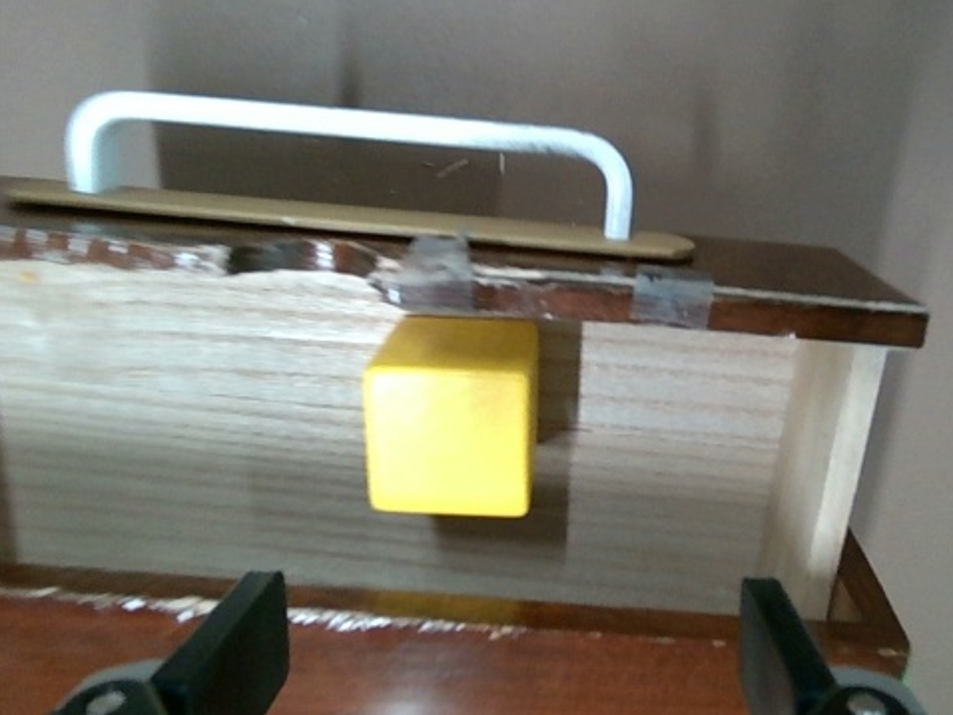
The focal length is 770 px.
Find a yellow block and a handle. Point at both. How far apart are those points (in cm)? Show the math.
Yellow block: at (449, 383), depth ≈ 22.8 cm
Handle: at (94, 122), depth ≈ 22.2 cm
Difference in the image plane ≈ 12.8 cm
Depth difference = 22.8 - 22.2 = 0.6 cm
Straight-line distance = √(difference in the image plane² + depth difference²) = √(12.8² + 0.6²) = 12.8 cm
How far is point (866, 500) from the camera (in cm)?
43.1
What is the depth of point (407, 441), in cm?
23.4
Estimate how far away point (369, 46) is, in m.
0.358
